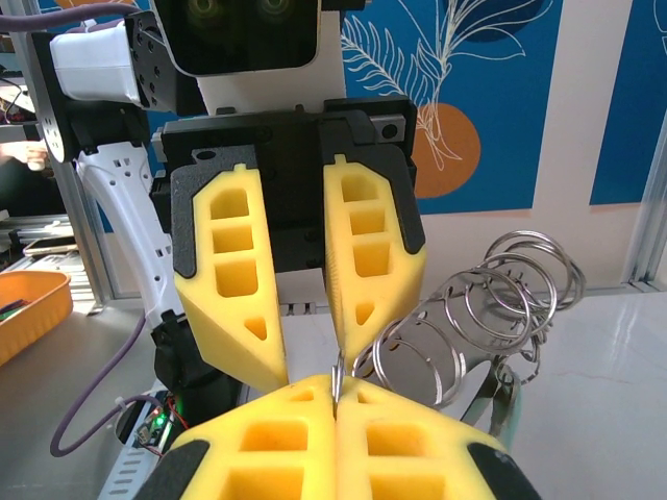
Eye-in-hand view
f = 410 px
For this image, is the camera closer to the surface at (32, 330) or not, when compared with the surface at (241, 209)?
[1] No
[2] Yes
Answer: 1
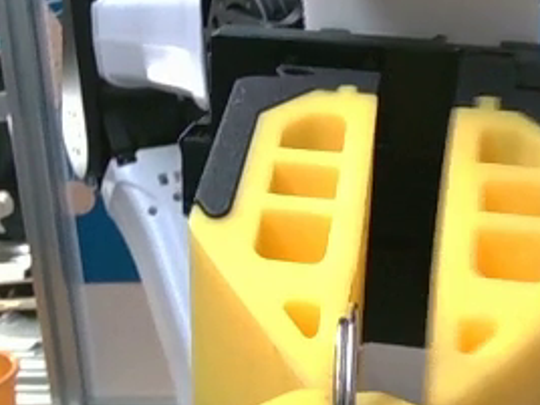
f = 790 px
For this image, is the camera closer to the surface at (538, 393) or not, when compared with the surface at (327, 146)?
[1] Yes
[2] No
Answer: 1
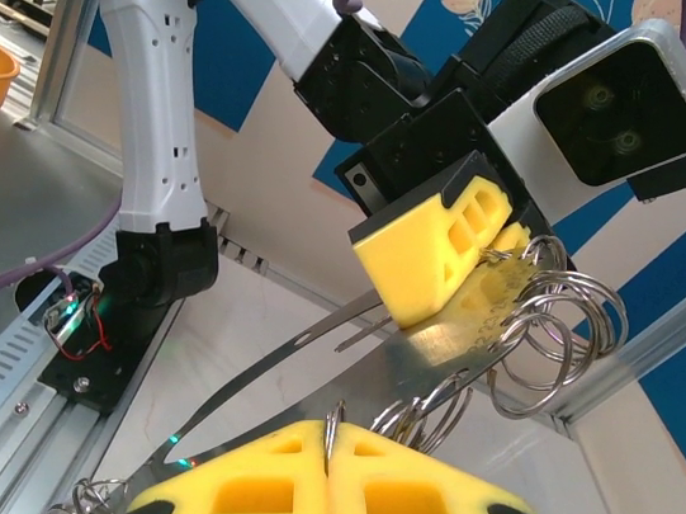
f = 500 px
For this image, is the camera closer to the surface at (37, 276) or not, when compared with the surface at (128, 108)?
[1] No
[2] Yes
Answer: 1
